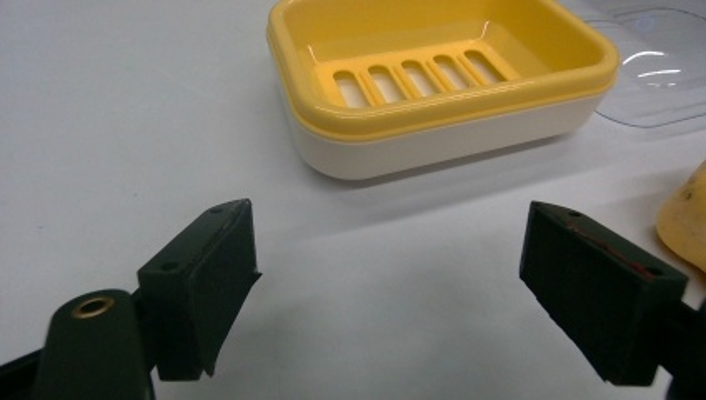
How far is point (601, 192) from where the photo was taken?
14.2cm

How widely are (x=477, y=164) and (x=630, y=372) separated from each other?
0.317ft

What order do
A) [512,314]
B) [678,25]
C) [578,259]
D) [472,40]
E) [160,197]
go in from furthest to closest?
[678,25] > [472,40] > [160,197] > [512,314] > [578,259]

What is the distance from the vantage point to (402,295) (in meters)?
0.12

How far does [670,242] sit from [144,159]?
198mm

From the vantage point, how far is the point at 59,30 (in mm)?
207

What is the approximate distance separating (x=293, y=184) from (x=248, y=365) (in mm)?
67

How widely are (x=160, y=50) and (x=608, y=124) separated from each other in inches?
9.14

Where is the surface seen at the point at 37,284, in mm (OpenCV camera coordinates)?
(-101, 27, 115)

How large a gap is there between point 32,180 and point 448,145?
16.1 centimetres

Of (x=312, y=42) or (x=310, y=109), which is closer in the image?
(x=310, y=109)

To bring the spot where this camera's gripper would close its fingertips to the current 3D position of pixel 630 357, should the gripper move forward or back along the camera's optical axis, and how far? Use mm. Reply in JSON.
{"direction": "back", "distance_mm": 49}

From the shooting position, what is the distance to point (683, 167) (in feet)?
0.50

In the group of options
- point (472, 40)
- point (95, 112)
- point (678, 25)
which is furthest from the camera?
point (678, 25)

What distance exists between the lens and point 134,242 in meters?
0.12

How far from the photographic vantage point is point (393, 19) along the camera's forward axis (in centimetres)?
17.6

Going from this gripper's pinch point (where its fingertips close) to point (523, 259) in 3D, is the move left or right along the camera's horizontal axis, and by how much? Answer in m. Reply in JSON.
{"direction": "right", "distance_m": 0.033}

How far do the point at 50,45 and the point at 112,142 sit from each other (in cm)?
9.7

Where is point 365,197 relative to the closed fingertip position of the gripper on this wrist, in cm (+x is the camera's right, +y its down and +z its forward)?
(-0.5, -0.7, 2.6)

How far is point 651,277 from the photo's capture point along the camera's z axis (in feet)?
0.20

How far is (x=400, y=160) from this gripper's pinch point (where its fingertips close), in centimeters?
2.8

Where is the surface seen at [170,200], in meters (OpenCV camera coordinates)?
(-0.068, 0.001, 0.136)

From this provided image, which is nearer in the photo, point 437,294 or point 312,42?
point 437,294

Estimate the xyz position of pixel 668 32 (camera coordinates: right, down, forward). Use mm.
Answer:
(194, -102, 219)

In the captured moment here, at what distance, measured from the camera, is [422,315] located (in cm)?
11.1

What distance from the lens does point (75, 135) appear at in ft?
0.51
